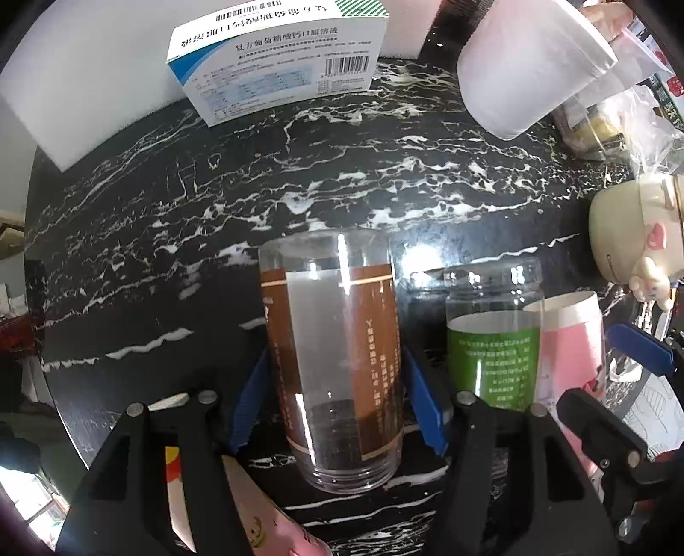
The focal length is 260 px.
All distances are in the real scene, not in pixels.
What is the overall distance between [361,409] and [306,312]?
43mm

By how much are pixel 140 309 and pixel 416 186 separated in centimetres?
20.3

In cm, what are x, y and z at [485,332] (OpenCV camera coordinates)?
(6.9, 2.7, 10.7)

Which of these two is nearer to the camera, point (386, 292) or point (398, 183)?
point (386, 292)

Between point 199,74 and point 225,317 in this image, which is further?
point 225,317

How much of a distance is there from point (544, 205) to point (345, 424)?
22.2cm

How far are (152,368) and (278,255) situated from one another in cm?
13.7

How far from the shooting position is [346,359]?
0.295 ft

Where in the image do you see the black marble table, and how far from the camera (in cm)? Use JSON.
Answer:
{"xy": [214, 222], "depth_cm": 14.8}

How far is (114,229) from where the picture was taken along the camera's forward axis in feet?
0.465

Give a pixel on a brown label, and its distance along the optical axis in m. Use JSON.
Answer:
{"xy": [374, 356], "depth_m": 0.093}

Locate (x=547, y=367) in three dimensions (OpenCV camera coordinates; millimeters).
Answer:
(125, 56, 112)

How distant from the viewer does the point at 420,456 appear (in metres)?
0.152

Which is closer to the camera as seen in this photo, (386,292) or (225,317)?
(386,292)

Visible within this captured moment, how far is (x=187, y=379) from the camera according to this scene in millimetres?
143

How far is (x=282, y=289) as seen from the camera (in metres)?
0.095

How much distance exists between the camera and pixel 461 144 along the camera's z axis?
0.532 ft

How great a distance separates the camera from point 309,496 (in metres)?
0.145

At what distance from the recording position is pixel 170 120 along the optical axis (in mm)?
147
